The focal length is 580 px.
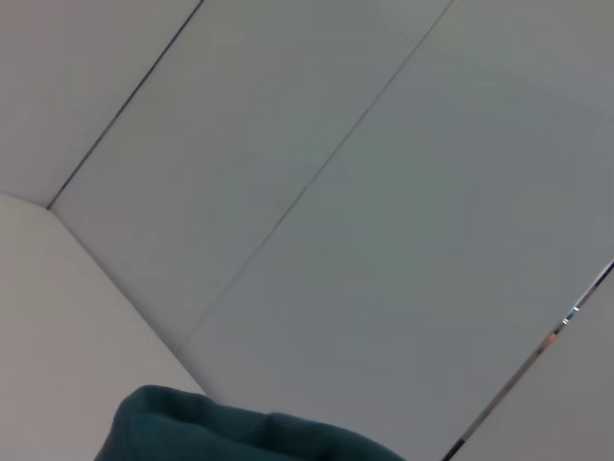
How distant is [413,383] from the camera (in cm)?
75.1

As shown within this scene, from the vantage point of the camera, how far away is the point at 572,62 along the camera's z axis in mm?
761

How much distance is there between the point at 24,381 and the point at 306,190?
0.461m

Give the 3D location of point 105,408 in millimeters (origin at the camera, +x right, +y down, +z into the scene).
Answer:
(-217, 193, 653)

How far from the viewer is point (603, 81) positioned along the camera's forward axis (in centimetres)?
73.9

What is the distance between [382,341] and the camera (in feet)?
2.561

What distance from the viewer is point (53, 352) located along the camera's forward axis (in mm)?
680

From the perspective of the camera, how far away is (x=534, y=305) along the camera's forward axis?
28.10 inches

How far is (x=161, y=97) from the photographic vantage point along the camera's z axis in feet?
3.426

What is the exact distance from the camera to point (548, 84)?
768 millimetres

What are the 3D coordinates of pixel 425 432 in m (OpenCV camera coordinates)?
(0.155, 0.246, 0.731)

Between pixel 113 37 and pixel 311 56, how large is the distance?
0.328m

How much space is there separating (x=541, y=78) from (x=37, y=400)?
2.328 feet

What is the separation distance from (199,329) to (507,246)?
46.8 centimetres

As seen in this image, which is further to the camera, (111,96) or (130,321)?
(111,96)

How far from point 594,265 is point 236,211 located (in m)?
0.509

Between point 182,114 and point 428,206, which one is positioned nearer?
point 428,206

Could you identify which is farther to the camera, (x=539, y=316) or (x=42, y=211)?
(x=42, y=211)

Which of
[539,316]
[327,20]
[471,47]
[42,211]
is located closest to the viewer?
[539,316]

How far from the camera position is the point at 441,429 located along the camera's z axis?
2.376 feet

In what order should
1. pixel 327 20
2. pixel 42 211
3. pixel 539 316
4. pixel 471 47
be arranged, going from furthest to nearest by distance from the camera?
1. pixel 42 211
2. pixel 327 20
3. pixel 471 47
4. pixel 539 316

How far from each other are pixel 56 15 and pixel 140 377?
54.7cm

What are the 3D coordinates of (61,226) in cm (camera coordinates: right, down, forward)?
(-42.9, -1.5, 105.9)
